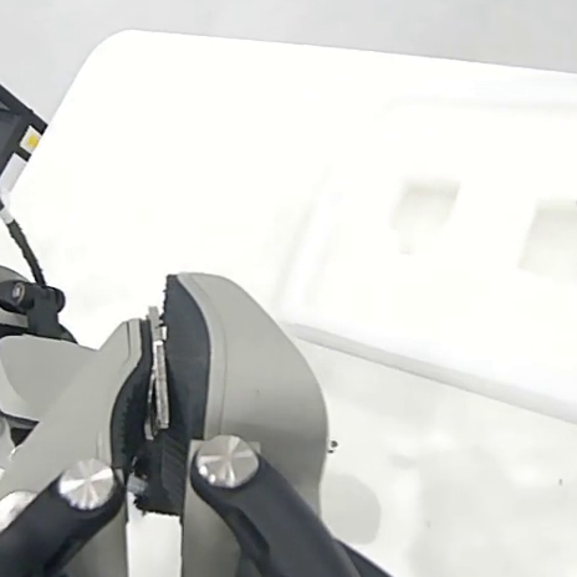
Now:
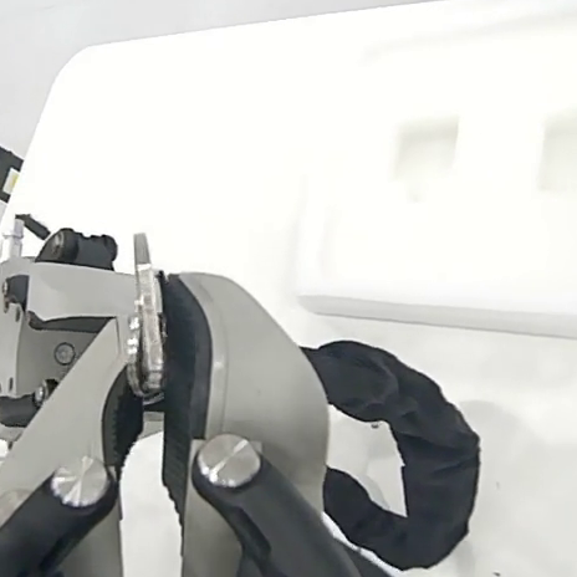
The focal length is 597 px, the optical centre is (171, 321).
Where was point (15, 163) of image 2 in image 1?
[36, 123]
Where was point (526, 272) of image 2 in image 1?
[491, 340]
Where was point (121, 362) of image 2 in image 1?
moved
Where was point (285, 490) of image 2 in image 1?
on the gripper
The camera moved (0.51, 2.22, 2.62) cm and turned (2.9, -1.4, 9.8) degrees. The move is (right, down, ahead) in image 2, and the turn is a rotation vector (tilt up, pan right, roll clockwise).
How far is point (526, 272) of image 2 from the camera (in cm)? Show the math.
In image 1: (491, 340)
Lens distortion: too large to triangulate
Depth: about 32.0 cm
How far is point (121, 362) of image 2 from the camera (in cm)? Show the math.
In image 1: it moved, so can't triangulate
Depth: about 11.3 cm
